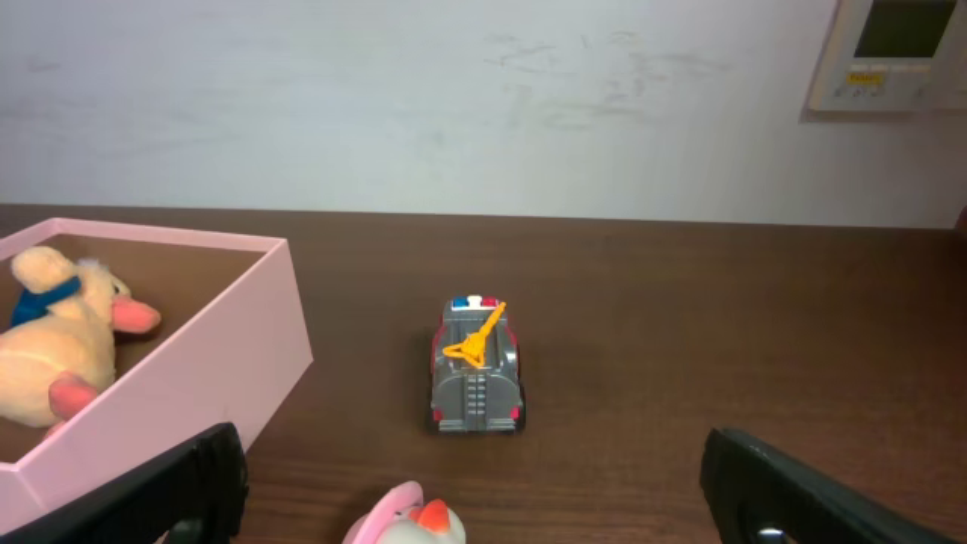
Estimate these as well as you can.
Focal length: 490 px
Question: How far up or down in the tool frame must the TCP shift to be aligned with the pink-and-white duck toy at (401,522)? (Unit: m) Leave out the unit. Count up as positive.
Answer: -0.125

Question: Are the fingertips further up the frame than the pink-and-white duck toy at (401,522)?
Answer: yes

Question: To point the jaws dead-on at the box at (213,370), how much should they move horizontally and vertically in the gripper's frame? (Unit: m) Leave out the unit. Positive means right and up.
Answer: (-0.142, -0.085)

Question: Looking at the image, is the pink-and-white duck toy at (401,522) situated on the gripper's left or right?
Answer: left

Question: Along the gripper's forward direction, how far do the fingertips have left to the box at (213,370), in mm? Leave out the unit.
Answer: 141

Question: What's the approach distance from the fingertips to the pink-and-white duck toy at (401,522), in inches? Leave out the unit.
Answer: 3.2

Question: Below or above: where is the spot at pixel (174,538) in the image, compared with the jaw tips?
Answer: below

